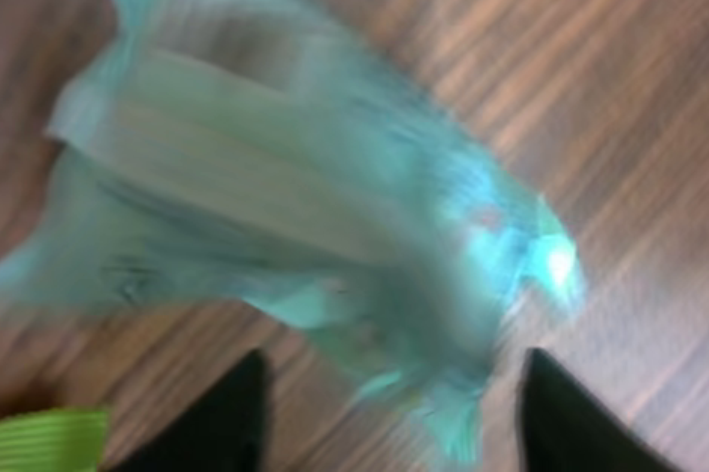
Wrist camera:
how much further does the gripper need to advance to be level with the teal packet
38 millimetres.
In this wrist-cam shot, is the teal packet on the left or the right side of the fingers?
Left.
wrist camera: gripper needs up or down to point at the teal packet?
Up.
